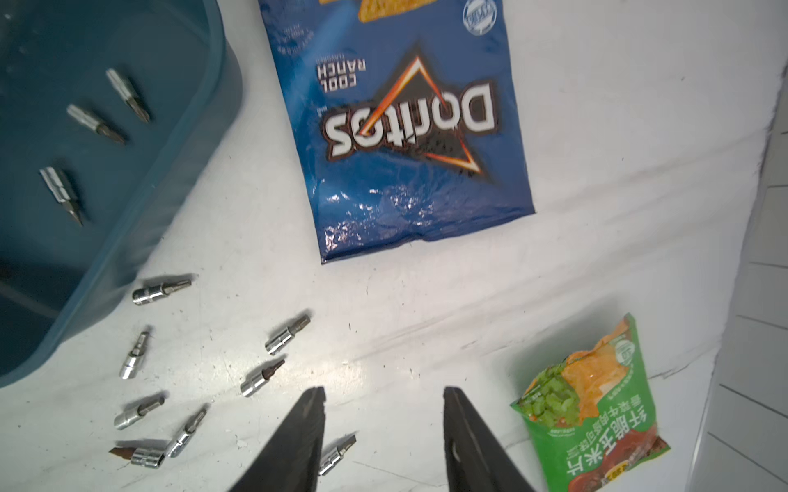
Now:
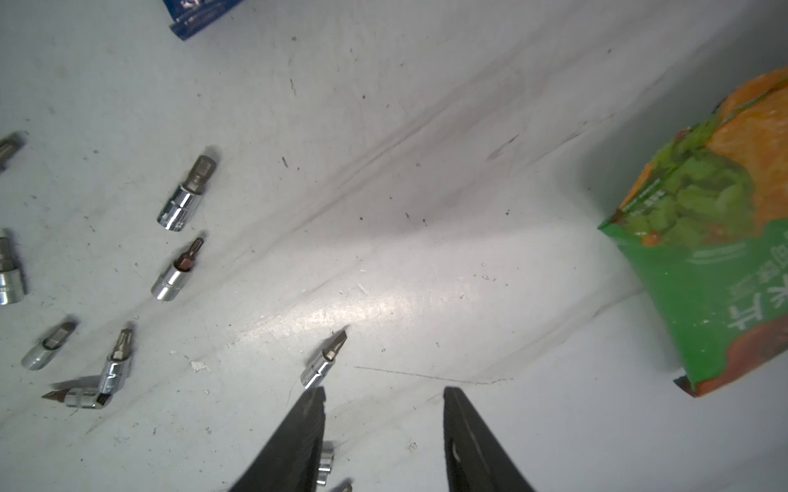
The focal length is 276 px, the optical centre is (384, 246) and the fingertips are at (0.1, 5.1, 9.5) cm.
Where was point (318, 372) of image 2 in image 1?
[331, 463]
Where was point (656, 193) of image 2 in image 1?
[537, 393]
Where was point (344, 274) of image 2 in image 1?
[364, 397]
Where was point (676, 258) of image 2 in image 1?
[543, 430]
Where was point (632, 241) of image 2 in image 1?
[525, 415]
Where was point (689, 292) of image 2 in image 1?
[548, 450]
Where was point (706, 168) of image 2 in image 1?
[559, 386]
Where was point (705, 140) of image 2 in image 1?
[560, 371]
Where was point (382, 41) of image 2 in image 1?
[419, 281]
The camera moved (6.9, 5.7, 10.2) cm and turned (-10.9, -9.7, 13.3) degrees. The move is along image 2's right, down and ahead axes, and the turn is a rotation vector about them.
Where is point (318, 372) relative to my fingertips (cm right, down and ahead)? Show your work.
In image 1: (331, 463)
Lens distortion: small
Without the rotation = (331, 463) rotated by (10.9, 9.7, -13.3) degrees = (421, 388)
Shift in x = 421 - 318 = 103 px
Pixels from centre = 421 - 384 = 37 px
Depth = (focal length * move right - pixels from centre * move ahead) / shift = (276 * 6.9 - 37 * 10.2) / 103 = (1904.4 - 377.4) / 103 = 1527 / 103 = 14.8 cm
Right of the camera ≈ -3.6 cm
Down from the camera ≈ 6.3 cm
From the fingertips = (right, down, depth) - fingertips = (-3.6, 6.3, 14.8) - (0.1, 5.1, 9.5) = (-3.7, 1.2, 5.3) cm
Is that point where the fingertips would close? no
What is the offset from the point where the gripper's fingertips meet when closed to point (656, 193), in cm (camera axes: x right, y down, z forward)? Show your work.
In image 1: (537, 393)
Lens distortion: small, but non-square pixels can throw off triangulation
Estimated depth ≈ 11.7 cm
Right of the camera ≈ 11.6 cm
Down from the camera ≈ -2.1 cm
From the fingertips = (right, down, depth) - fingertips = (11.6, -2.1, 11.7) - (0.1, 5.1, 9.5) = (11.5, -7.2, 2.2) cm
Is that point where the fingertips would close? no
